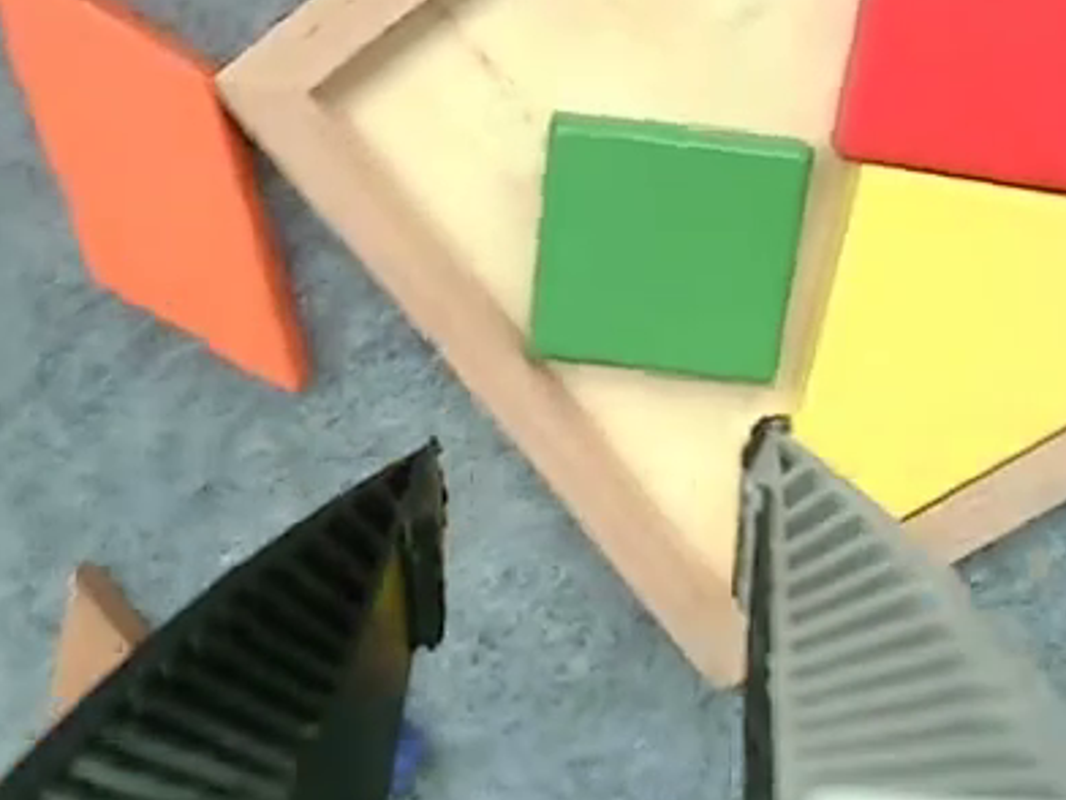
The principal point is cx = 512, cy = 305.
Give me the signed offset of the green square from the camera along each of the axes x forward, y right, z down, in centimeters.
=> 16.7, 2.1, -1.0
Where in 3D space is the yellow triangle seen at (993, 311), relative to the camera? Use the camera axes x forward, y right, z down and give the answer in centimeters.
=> 16.8, 6.6, 0.1
